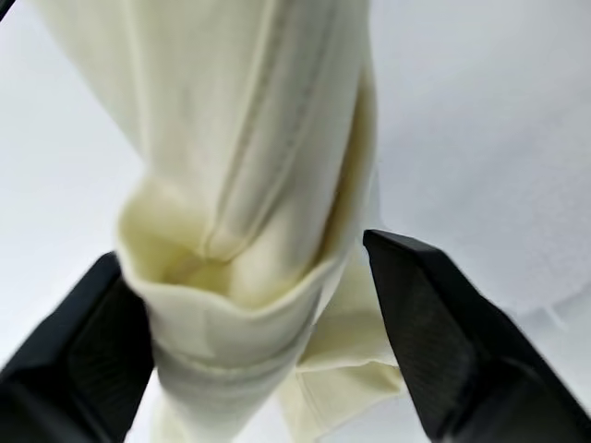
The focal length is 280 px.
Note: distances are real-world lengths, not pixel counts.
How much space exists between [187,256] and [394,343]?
0.059 metres

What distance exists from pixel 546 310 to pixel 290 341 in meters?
0.125

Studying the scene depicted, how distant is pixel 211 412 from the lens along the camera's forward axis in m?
0.074

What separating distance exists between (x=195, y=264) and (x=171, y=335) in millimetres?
17

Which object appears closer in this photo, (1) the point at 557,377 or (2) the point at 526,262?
(1) the point at 557,377

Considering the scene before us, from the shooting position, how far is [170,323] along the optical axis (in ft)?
0.208

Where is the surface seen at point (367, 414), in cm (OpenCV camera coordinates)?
(3.0, 7.6, 11.9)

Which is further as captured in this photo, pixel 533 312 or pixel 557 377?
pixel 533 312

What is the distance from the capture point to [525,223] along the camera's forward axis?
137 millimetres

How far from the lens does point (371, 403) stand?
0.116 metres

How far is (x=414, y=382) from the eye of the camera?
6.9 centimetres

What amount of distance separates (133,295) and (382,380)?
9.9cm

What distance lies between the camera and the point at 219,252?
0.225 ft

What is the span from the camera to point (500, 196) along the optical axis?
145 mm

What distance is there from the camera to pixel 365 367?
115 millimetres

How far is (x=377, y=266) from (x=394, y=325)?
0.055ft

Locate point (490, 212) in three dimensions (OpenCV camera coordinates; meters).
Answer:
(0.100, -0.011, 0.144)

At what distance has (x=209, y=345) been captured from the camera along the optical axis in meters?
0.065

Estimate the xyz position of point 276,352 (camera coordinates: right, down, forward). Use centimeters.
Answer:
(-0.5, 3.0, 7.0)
